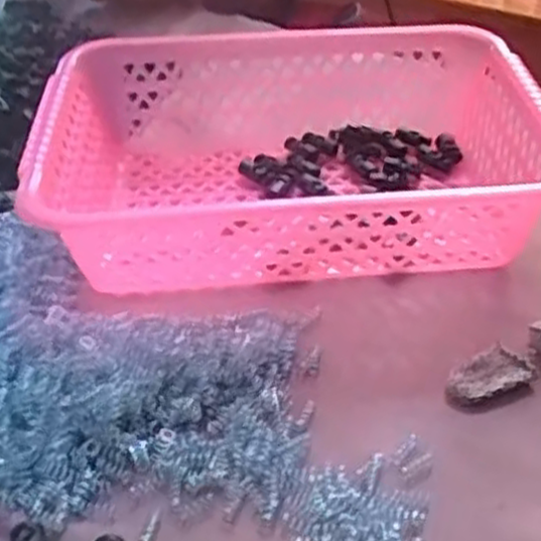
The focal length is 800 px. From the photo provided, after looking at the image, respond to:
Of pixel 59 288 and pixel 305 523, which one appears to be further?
pixel 59 288

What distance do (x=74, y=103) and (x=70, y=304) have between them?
14.3 cm

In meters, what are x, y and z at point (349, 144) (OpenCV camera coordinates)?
(0.057, -0.092, 0.580)

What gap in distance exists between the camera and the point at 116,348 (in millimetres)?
408

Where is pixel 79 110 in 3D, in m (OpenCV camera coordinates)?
(-0.126, -0.105, 0.532)

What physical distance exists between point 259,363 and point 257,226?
0.075 meters

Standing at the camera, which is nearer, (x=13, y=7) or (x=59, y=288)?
(x=59, y=288)

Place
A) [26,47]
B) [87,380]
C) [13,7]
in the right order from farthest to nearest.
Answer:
[13,7] > [26,47] > [87,380]

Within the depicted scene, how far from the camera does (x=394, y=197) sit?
0.407 metres

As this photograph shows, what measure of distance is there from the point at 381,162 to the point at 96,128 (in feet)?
0.657

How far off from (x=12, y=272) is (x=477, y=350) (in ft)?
0.879

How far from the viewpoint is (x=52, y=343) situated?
411 mm

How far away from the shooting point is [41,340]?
1.345 feet

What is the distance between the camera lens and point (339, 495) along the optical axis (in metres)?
0.356

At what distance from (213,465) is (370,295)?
151 mm

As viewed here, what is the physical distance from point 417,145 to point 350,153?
0.053 m

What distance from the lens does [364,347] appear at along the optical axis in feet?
1.445

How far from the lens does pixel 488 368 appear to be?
414 millimetres

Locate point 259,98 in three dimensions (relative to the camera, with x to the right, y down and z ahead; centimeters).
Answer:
(-0.8, -12.9, 60.1)

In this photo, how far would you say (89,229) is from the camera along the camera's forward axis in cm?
43.1

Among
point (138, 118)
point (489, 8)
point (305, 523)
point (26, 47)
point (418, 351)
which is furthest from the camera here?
point (489, 8)

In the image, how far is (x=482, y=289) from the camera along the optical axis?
46.9cm
